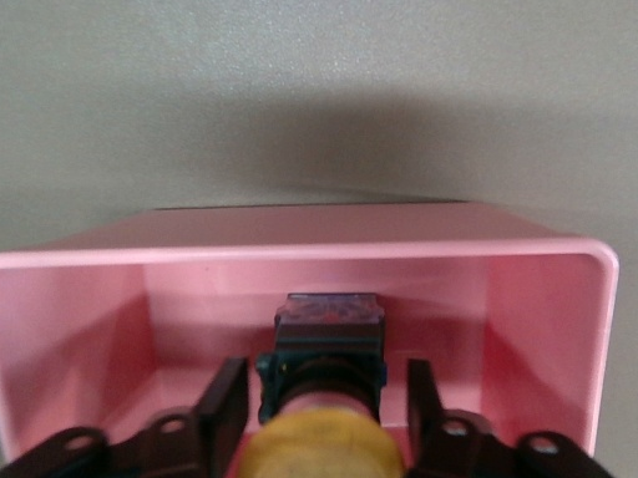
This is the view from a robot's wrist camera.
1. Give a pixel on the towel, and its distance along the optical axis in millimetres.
I can't find the towel in this picture.
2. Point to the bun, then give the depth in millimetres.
I can't find the bun in this picture.
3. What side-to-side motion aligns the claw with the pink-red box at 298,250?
I'd say 4 mm left.
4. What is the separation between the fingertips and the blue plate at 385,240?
This photo doesn't show any blue plate.
